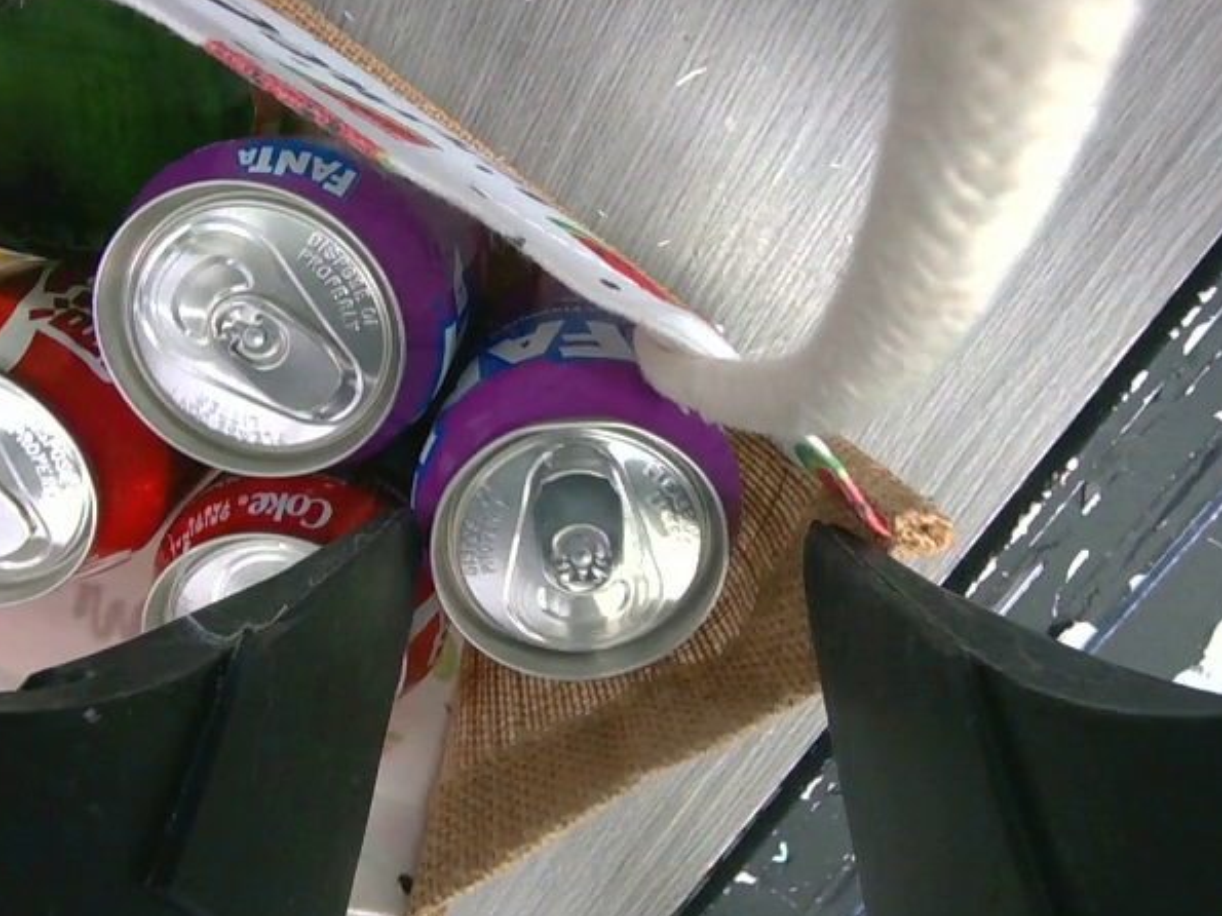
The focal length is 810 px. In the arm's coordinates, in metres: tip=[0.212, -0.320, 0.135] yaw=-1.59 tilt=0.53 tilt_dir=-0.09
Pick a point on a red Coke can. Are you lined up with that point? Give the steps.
Red Coke can: pixel (29, 317)
Where the gripper would land: (611, 530)
Offset right in the image ≈ -0.111 m
Offset up in the image ≈ 0.036 m
Image right, in the arm's axes = (cos(yaw), sin(yaw)) = (cos(-1.59), sin(-1.59)) = (-0.019, -1.000)
Image up, in the arm's axes = (-sin(yaw), cos(yaw)) = (1.000, -0.019)
Move = offset right × image right + offset up × image up = -0.111 × (-0.019, -1.000) + 0.036 × (1.000, -0.019) = (0.038, 0.110) m
New position = tip + move = (0.212, -0.320) + (0.038, 0.110) = (0.250, -0.210) m
Distance to move = √(0.038² + 0.110²) = 0.116 m
Lined up (within 0.02 m)? 0.116 ≥ 0.02, so no
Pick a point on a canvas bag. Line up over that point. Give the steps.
Canvas bag: pixel (613, 732)
Where the gripper would land: (611, 530)
Offset right in the image ≈ 0.001 m
Offset up in the image ≈ -0.043 m
Image right, in the arm's axes = (cos(yaw), sin(yaw)) = (cos(-1.59), sin(-1.59)) = (-0.019, -1.000)
Image up, in the arm's axes = (-sin(yaw), cos(yaw)) = (1.000, -0.019)
Move = offset right × image right + offset up × image up = 0.001 × (-0.019, -1.000) + (-0.043) × (1.000, -0.019) = (-0.043, 0.000) m
New position = tip + move = (0.212, -0.320) + (-0.043, 0.000) = (0.169, -0.320) m
Distance to move = √((-0.043)² + 0.000²) = 0.043 m
Lined up to begin with (within 0.02 m)? 0.043 ≥ 0.02, so no
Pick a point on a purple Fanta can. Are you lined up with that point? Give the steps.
Purple Fanta can: pixel (284, 286)
Where the gripper would land: (611, 530)
Offset right in the image ≈ -0.057 m
Offset up in the image ≈ 0.044 m
Image right, in the arm's axes = (cos(yaw), sin(yaw)) = (cos(-1.59), sin(-1.59)) = (-0.019, -1.000)
Image up, in the arm's axes = (-sin(yaw), cos(yaw)) = (1.000, -0.019)
Move = offset right × image right + offset up × image up = -0.057 × (-0.019, -1.000) + 0.044 × (1.000, -0.019) = (0.045, 0.056) m
New position = tip + move = (0.212, -0.320) + (0.045, 0.056) = (0.257, -0.264) m
Distance to move = √(0.045² + 0.056²) = 0.072 m
Lined up (within 0.02 m)? 0.072 ≥ 0.02, so no
